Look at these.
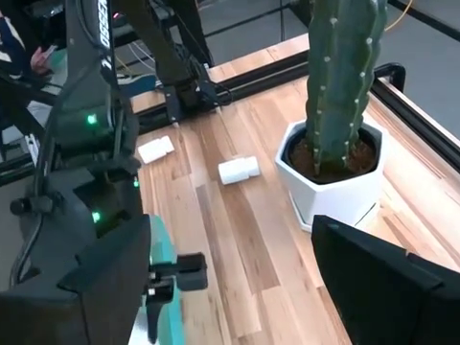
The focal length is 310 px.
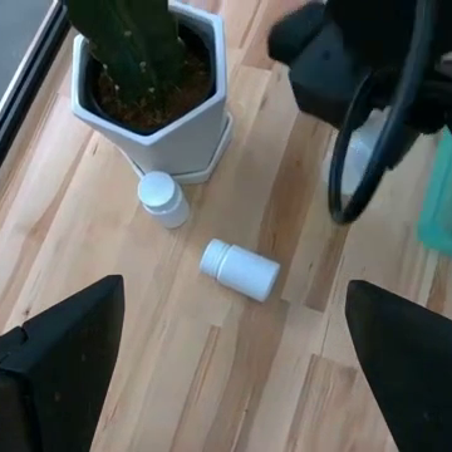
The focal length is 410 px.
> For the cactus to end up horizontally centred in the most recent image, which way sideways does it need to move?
Right.
